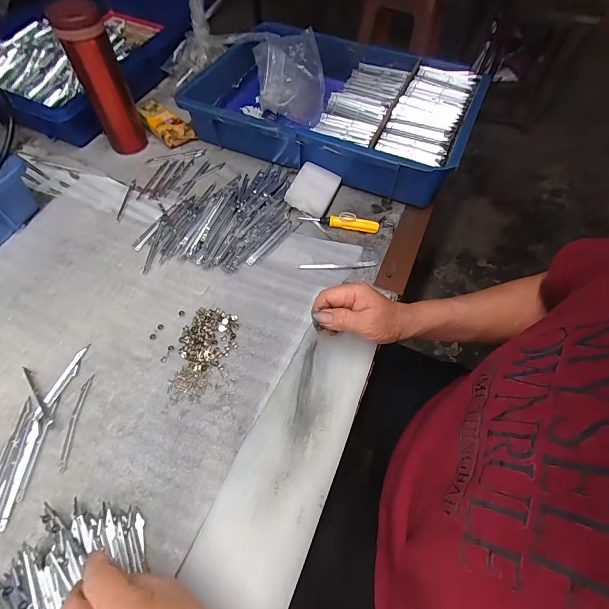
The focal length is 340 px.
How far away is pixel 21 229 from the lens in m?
0.470

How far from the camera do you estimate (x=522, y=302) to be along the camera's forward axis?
353 mm

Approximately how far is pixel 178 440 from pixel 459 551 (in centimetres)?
26.0

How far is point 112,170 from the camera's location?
0.532 metres

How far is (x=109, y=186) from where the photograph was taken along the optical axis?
51.6cm

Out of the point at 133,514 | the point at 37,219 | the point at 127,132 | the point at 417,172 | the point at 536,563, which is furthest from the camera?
the point at 127,132

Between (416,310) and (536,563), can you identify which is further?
(416,310)

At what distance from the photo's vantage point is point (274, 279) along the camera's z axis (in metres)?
0.441

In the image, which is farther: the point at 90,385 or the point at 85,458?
the point at 90,385

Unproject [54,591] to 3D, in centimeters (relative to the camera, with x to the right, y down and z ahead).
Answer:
(-20.0, 22.9, 27.5)

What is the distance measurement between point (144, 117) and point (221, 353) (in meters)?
0.431

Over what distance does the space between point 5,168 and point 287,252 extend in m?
0.361

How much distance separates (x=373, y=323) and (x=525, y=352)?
0.127m

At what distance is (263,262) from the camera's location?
1.489ft

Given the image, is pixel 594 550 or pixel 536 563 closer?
pixel 594 550

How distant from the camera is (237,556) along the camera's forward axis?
0.939 ft

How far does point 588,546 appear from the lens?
161 mm

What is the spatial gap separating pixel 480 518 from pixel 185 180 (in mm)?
539

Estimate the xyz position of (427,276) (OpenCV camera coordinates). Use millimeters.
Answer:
(414, -94, 1156)

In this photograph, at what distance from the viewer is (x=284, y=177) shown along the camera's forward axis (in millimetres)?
533

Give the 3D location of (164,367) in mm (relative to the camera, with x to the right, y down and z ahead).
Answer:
(-156, 70, 383)

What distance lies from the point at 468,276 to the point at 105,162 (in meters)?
1.080

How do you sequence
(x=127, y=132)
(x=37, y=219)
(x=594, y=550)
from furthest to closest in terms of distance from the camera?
1. (x=127, y=132)
2. (x=37, y=219)
3. (x=594, y=550)
